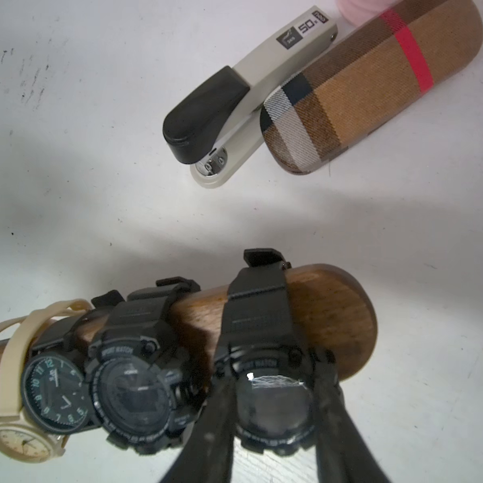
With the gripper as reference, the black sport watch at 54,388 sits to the left.
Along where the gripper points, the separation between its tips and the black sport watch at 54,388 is 0.023 m.
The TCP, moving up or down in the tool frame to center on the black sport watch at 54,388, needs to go 0.029 m down.
